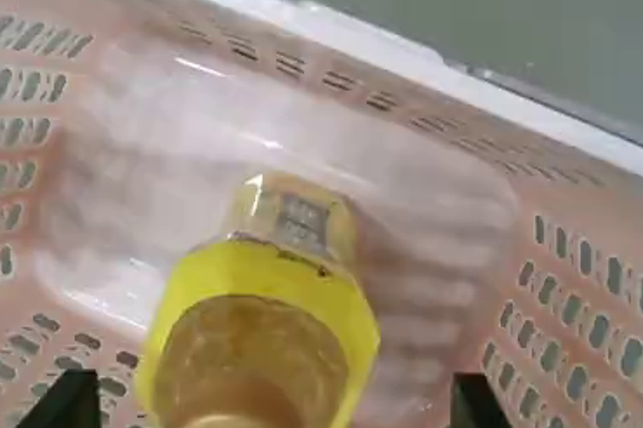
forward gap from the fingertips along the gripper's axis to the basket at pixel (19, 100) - 5 in
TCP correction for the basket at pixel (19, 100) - left by 5 in and up by 2 in
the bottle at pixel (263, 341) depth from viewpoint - 6 in
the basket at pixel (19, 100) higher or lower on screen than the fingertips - higher
